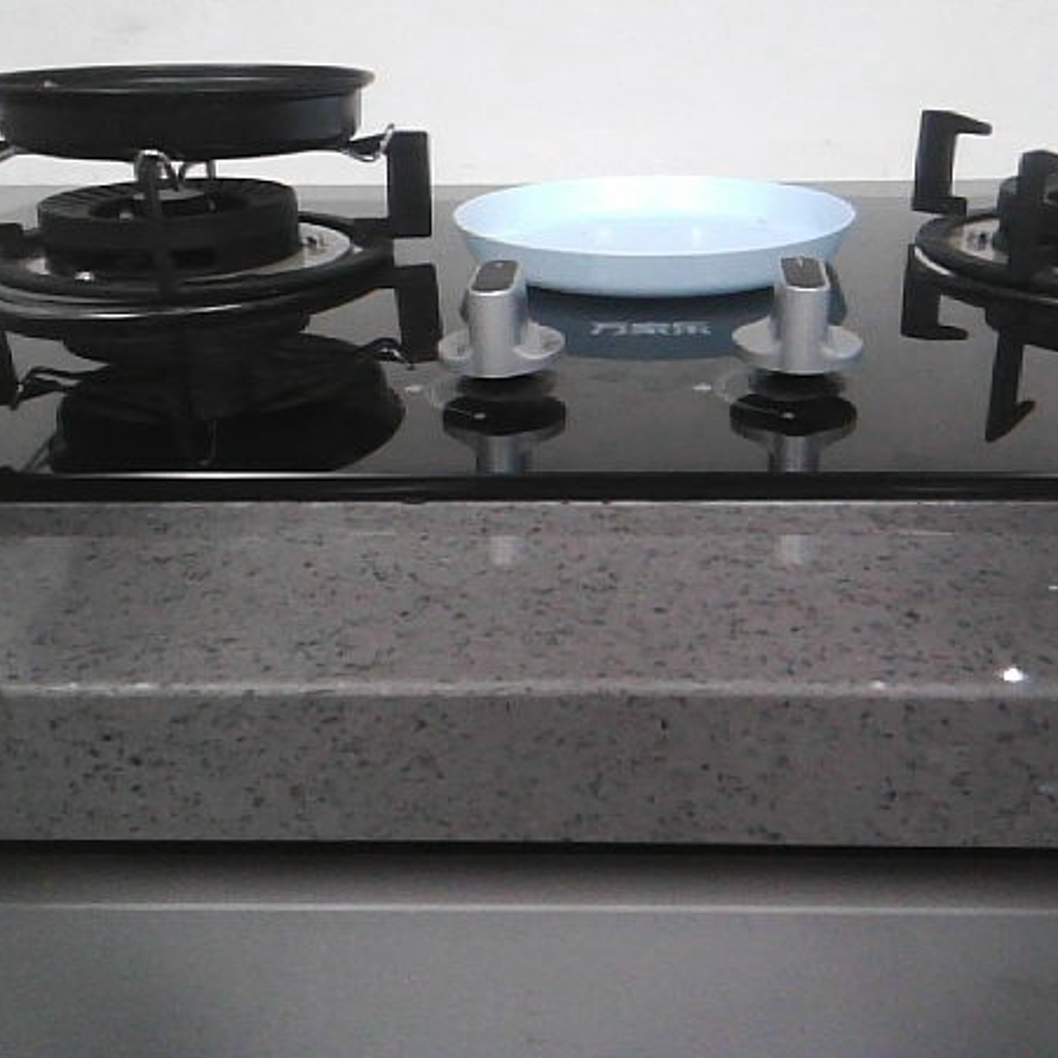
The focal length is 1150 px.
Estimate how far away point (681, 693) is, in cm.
23.4
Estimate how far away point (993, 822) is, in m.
0.244
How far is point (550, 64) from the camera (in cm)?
76.3
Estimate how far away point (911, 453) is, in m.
0.851
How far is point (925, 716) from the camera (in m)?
0.235
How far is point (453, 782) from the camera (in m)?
0.243
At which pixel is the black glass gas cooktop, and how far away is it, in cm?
(648, 399), 84.8 cm
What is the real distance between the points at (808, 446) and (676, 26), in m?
0.486
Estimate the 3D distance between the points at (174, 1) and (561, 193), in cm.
34.1
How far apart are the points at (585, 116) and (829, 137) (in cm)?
16.4
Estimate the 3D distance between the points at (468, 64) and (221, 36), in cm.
16.4
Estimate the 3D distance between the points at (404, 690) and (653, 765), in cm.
5.4
